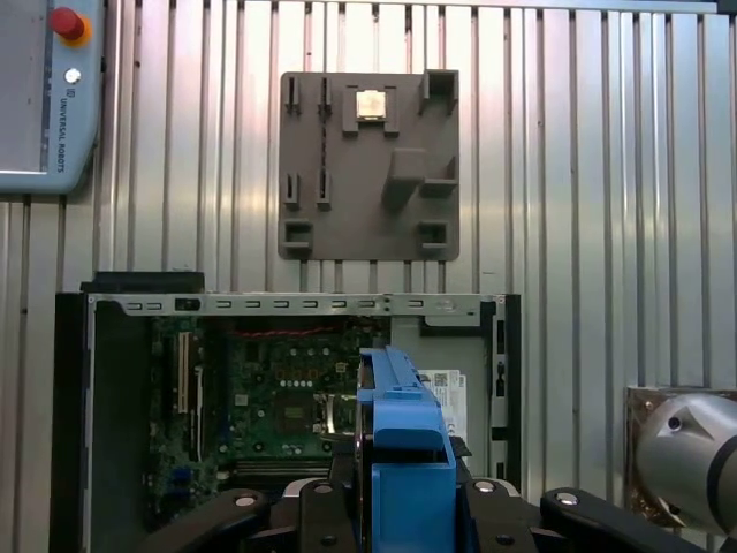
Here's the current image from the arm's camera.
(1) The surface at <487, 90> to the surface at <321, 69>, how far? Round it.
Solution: 20 cm
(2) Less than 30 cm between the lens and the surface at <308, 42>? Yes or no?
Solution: No
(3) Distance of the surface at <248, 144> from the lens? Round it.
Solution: 53 cm
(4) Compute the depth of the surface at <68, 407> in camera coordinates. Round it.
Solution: 34 cm
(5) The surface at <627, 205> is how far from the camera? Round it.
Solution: 54 cm
